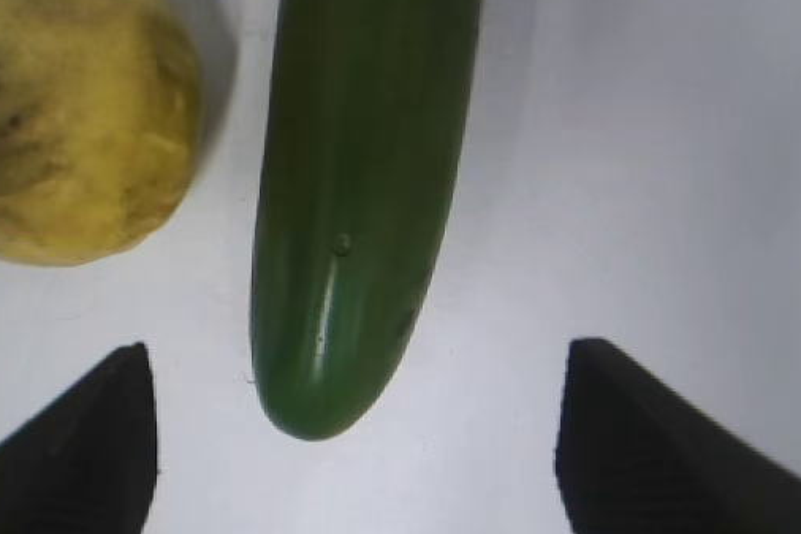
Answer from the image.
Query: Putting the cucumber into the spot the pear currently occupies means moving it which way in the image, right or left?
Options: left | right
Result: left
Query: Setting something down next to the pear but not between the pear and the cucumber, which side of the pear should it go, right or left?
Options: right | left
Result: left
